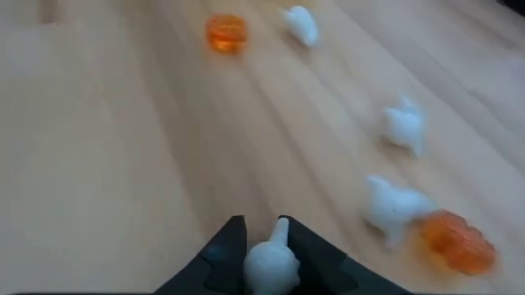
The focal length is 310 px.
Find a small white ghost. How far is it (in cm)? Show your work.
Location: (404, 133)
Edge pixels: (389, 107), (422, 147)
Span in pixels = sqrt((422 - 389)^2 + (147 - 107)^2) = 52 px
Actual span: about 2.3 cm
Depth = focal length * actual span / span in pixels = 310 * 2.3 / 52 = 13.7 cm
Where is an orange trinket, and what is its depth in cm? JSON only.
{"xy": [455, 240], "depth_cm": 10.7}
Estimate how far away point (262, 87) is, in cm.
15.9
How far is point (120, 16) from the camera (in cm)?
18.1
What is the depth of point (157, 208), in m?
0.12
